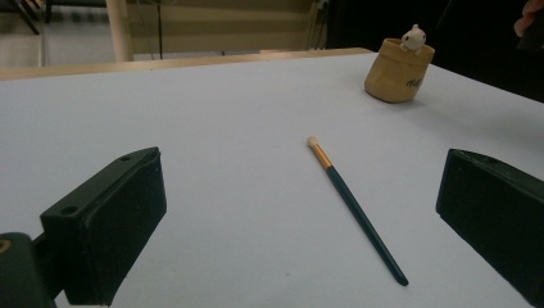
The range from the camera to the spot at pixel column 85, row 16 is 320.2 cm.
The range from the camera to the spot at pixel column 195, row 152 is 24.8 cm.
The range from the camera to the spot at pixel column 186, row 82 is 36.9 cm.
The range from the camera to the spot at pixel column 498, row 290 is 17.3 cm.
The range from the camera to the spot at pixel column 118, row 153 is 23.2 cm.
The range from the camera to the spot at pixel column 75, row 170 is 20.8 cm.
